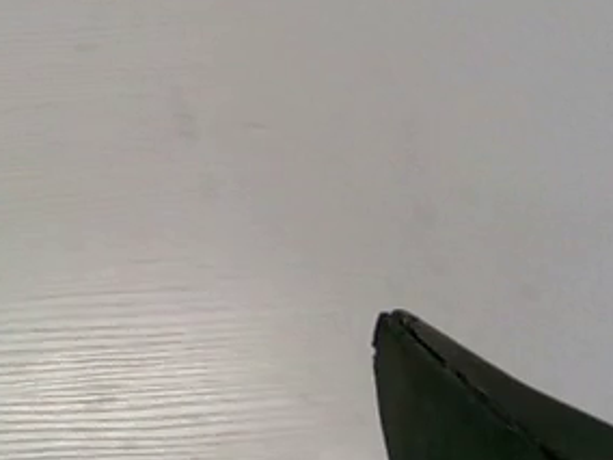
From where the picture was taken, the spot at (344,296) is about 40.7 centimeters away.
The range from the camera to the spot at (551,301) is 42.0 centimeters.
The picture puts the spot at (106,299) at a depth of 39.0 centimeters.
